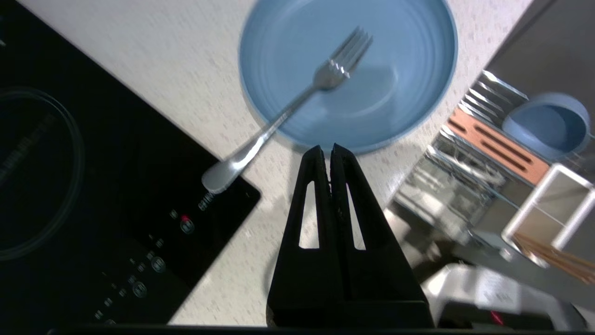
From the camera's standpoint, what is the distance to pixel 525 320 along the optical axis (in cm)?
76.3

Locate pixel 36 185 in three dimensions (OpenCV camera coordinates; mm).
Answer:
(-280, 16, 321)

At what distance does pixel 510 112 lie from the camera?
21.14 inches

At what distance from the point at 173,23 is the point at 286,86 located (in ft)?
0.50

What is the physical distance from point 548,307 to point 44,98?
1.08 m

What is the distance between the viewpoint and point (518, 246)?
0.48 metres

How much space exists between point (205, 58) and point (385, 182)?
223mm

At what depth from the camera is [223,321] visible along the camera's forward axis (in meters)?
0.28

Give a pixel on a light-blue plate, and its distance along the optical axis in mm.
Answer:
(384,81), 286 mm

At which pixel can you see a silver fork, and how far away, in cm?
[298, 104], 28.4 cm

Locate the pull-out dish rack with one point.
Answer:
(469, 176)

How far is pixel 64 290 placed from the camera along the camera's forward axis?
0.30 m

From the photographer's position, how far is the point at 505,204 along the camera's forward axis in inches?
21.19

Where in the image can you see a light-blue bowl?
(548, 126)

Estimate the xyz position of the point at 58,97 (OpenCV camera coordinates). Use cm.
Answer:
(-26.5, -8.0, 33.2)

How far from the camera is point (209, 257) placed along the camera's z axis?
0.939ft

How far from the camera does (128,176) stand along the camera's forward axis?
30.8cm

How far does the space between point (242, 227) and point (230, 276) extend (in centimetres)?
4.7

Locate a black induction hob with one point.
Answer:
(93, 195)
